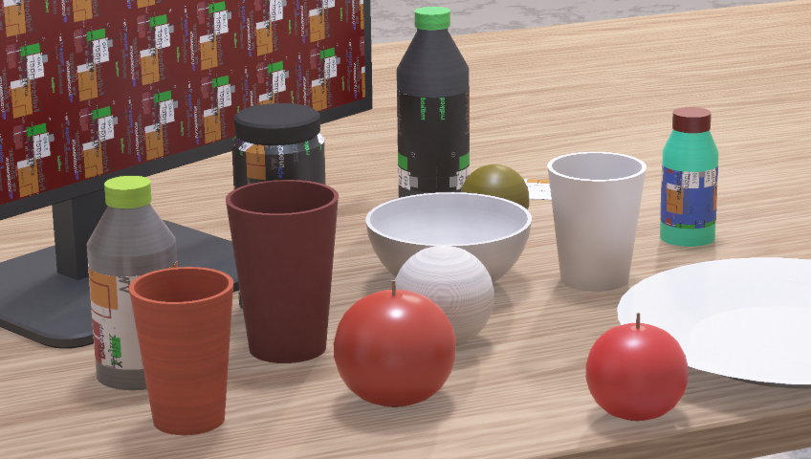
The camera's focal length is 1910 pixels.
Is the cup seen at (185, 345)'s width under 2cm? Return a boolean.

False

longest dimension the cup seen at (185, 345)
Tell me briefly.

It's 11cm long.

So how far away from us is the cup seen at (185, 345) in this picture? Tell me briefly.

Around 118cm.

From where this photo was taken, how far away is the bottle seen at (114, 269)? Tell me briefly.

That's 124cm.

